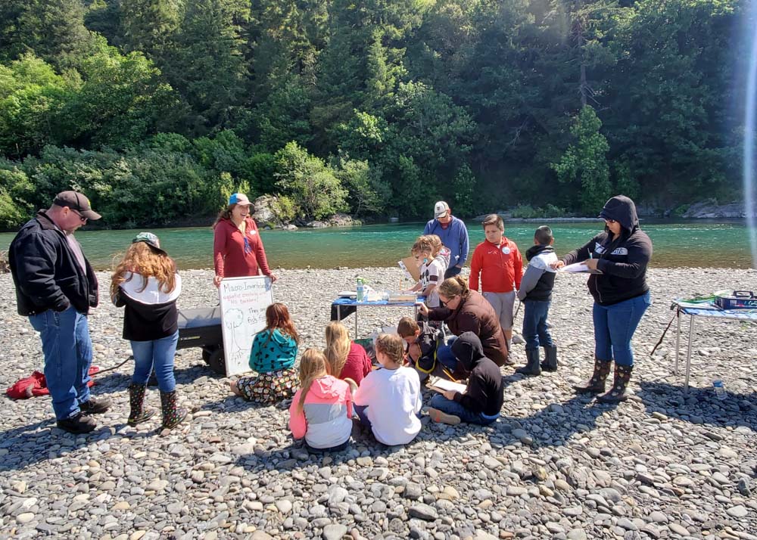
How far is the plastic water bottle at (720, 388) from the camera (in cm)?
517.2
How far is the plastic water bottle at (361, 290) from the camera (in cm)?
617.2
